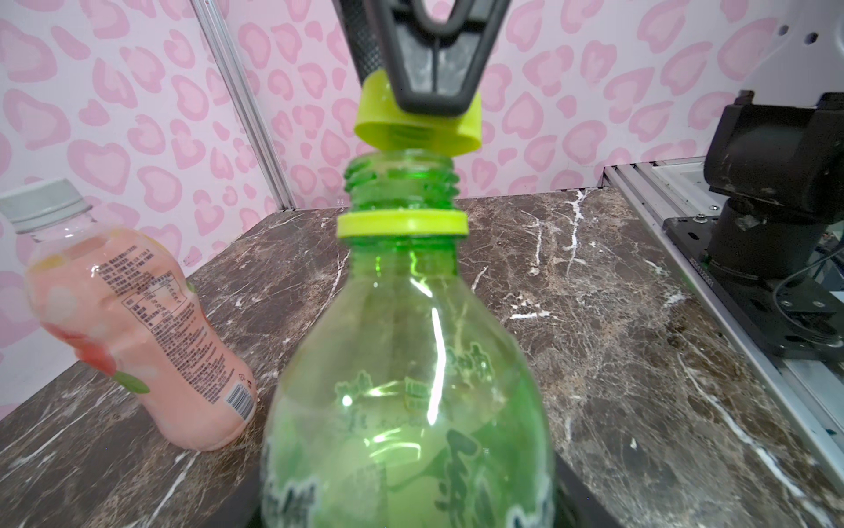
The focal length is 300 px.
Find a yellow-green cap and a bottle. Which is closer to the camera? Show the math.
Yellow-green cap: pixel (376, 111), depth ≈ 6.5 cm
Bottle: pixel (110, 292), depth ≈ 16.9 cm
Comparison: 6.5 < 16.9
Answer: yellow-green cap
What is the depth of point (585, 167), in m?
0.568
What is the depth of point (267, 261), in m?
0.510
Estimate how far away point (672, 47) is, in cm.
45.2
